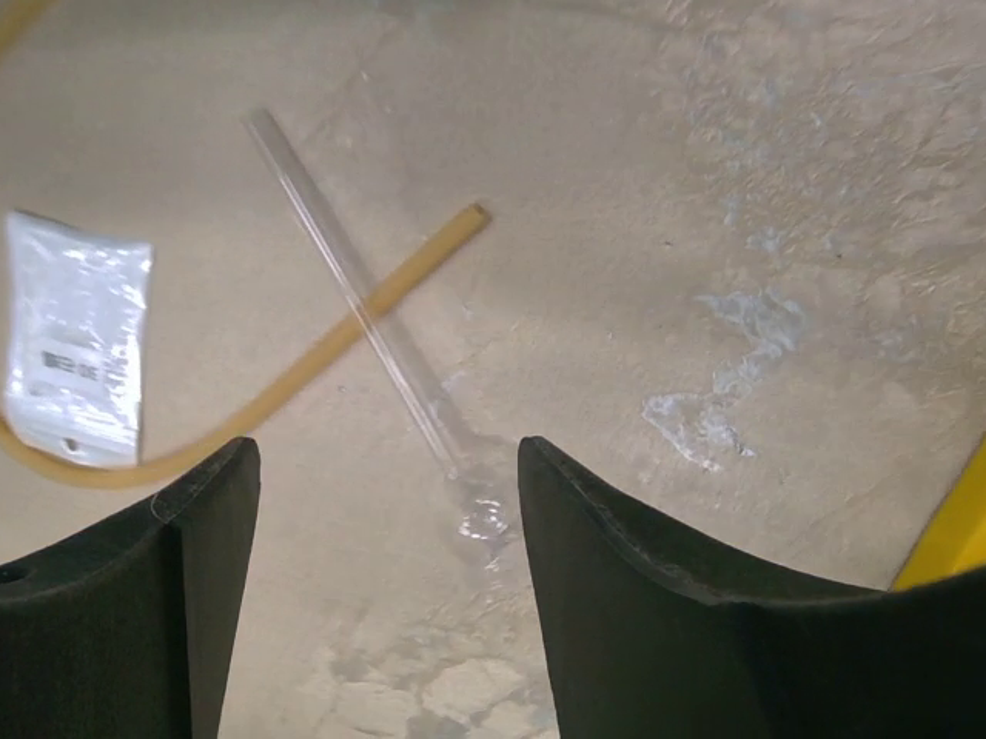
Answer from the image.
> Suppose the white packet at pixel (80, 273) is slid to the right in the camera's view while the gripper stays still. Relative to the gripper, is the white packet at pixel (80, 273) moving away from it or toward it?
toward it
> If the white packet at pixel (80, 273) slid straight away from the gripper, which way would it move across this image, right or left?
left
